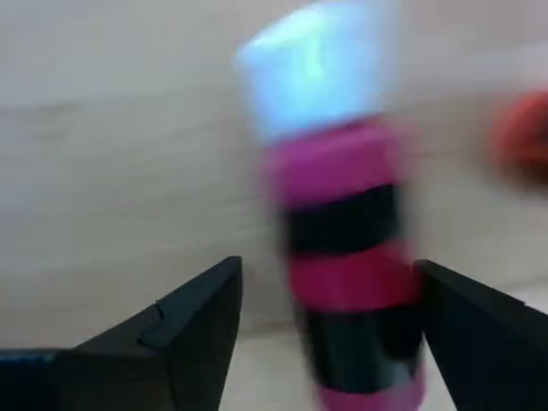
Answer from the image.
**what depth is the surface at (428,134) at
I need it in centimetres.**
roughly 10.8 centimetres

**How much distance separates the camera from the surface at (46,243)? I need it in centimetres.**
roughly 11.1 centimetres

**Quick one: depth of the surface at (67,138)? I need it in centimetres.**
roughly 10.4 centimetres

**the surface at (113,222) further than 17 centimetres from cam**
no

